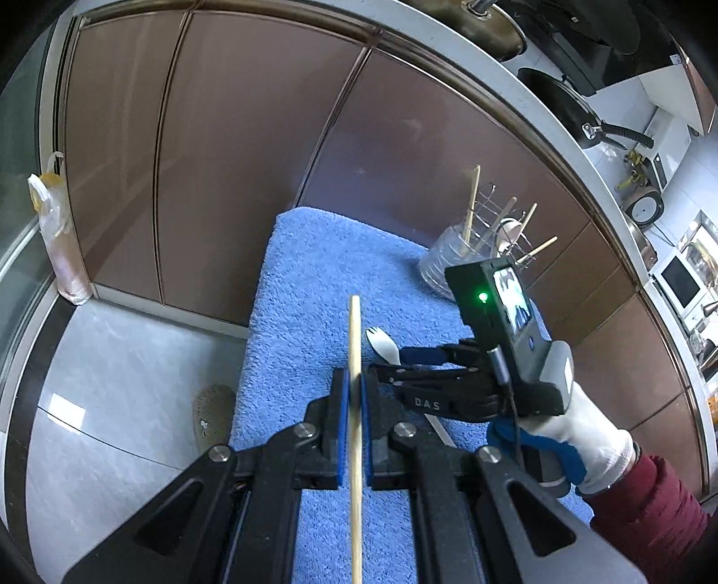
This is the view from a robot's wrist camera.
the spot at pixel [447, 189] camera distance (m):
0.402
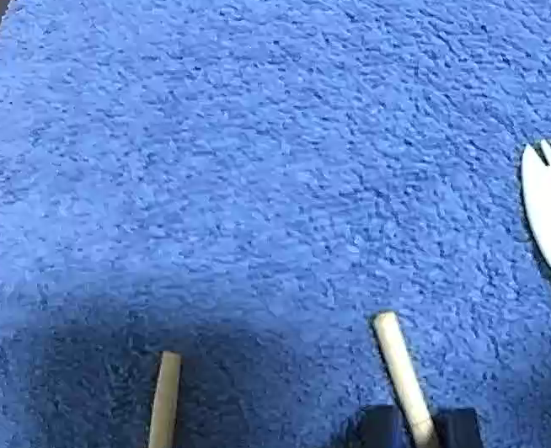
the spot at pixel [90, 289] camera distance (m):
0.129
